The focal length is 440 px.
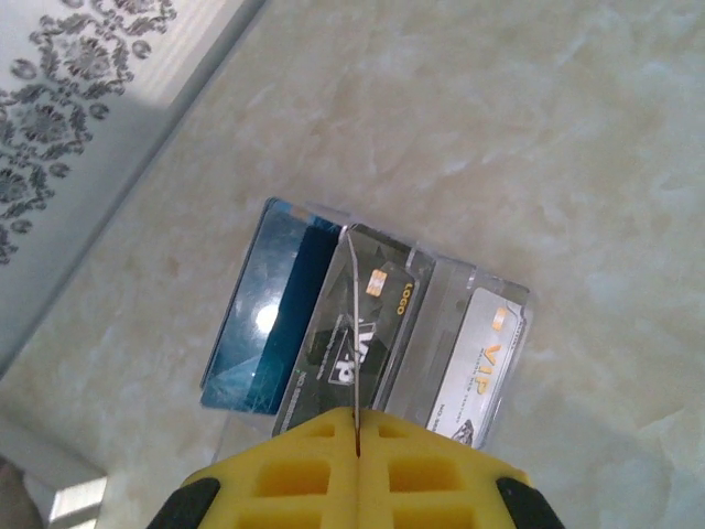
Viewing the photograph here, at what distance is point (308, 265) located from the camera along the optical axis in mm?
185

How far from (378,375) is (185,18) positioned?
323mm

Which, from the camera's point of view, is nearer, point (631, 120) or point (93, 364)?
point (631, 120)

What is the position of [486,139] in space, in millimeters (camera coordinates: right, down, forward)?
(82, -79, 264)

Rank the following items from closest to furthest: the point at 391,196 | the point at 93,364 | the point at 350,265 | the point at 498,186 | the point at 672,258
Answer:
the point at 350,265 → the point at 672,258 → the point at 498,186 → the point at 391,196 → the point at 93,364

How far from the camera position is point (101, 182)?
0.381 metres

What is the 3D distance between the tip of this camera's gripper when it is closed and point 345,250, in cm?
9.8

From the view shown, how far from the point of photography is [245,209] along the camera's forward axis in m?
0.325

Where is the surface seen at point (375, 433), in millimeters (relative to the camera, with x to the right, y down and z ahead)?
(4, 30, 79)

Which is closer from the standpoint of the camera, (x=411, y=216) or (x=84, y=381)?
(x=411, y=216)

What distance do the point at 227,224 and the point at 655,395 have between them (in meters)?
0.288

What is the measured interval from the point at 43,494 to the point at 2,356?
179 millimetres

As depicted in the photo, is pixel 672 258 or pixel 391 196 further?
pixel 391 196

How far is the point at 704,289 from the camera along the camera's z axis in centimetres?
21.1

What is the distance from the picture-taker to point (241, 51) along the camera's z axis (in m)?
0.353

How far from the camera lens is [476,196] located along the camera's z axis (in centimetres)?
26.1

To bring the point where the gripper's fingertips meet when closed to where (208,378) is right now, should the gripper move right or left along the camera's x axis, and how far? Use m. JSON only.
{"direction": "left", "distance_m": 0.059}

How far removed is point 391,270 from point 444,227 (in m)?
0.083

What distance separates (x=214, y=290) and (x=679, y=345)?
0.946ft

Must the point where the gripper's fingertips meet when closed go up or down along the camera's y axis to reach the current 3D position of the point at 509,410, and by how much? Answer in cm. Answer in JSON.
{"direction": "down", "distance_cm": 4.2}

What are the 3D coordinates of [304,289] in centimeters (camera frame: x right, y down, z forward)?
(-2.0, 0.9, 18.5)

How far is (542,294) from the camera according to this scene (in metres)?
0.239

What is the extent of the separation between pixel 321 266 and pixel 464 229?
111 millimetres

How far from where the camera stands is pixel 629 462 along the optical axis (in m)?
0.211

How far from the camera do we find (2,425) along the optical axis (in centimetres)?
37.2

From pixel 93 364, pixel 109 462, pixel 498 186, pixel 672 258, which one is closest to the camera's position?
pixel 672 258

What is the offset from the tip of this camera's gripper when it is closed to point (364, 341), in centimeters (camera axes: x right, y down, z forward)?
(0.4, -0.3, 10.1)
